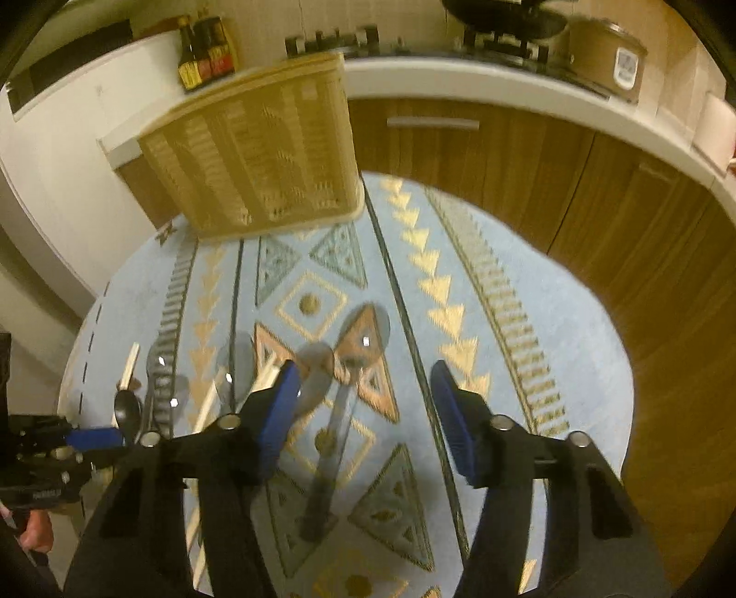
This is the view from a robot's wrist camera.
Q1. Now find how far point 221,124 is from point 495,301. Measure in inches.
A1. 9.7 inches

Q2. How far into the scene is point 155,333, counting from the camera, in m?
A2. 0.218 metres

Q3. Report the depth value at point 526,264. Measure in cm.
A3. 21.3 centimetres

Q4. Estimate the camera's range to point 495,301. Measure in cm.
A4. 19.8 centimetres

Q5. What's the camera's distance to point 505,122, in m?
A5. 0.345 metres

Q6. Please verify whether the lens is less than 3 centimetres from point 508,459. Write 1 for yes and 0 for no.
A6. 0

